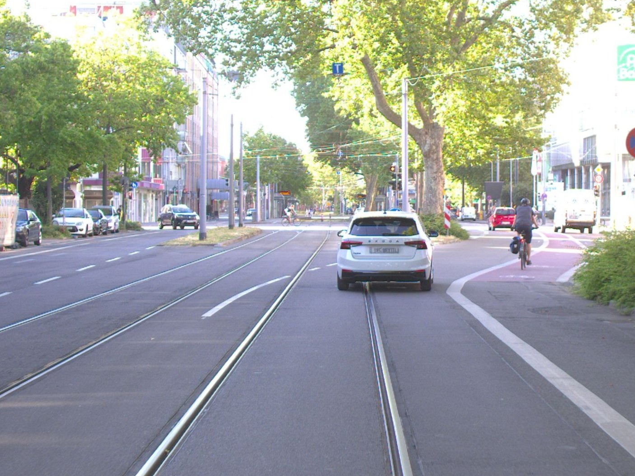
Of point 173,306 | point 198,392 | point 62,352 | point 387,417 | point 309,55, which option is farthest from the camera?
point 309,55

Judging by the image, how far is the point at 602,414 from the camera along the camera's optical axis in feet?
37.1

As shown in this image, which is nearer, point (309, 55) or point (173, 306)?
point (173, 306)

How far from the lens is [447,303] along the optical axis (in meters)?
23.9

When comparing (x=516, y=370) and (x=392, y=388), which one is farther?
(x=516, y=370)

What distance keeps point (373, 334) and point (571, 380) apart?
4849 mm

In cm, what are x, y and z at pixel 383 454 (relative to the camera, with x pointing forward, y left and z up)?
(949, -40, -132)

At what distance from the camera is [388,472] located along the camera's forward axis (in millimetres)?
8885

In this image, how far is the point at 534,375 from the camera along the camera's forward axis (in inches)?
547

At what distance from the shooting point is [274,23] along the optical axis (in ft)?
221

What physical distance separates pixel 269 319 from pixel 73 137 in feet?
178

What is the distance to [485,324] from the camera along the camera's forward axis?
19744 millimetres

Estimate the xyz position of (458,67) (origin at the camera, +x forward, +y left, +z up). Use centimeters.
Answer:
(6120, -559, 672)

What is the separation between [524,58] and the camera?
210ft

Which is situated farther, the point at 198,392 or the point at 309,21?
the point at 309,21

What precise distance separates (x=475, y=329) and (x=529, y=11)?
199 feet

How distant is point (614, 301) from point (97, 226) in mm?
53831

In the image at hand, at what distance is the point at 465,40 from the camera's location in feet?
229

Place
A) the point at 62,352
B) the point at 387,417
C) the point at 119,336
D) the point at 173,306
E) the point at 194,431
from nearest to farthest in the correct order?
the point at 194,431
the point at 387,417
the point at 62,352
the point at 119,336
the point at 173,306

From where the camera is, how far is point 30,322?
64.8 feet

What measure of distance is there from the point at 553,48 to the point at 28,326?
47785 millimetres

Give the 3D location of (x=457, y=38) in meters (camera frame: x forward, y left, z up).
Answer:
(65.68, -5.96, 8.43)

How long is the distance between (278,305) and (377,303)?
167cm
